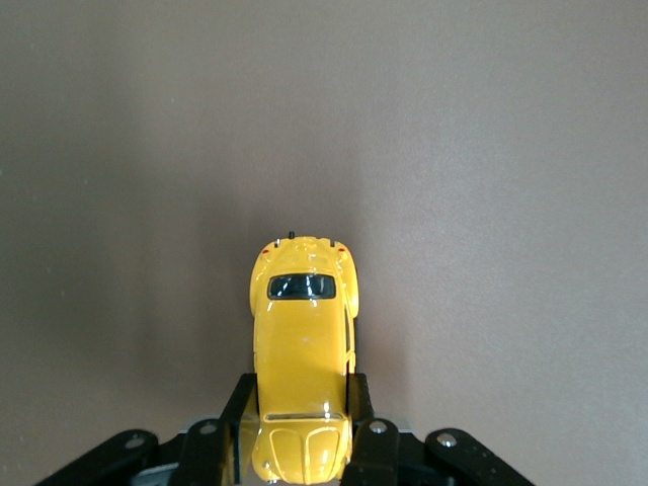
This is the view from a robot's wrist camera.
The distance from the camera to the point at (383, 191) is 18.1 centimetres.
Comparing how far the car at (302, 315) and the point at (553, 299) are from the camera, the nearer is the car at (302, 315).
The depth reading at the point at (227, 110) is 18.4 centimetres.
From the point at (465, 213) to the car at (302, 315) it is 9.0 centimetres.
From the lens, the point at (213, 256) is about 18.6 centimetres away.
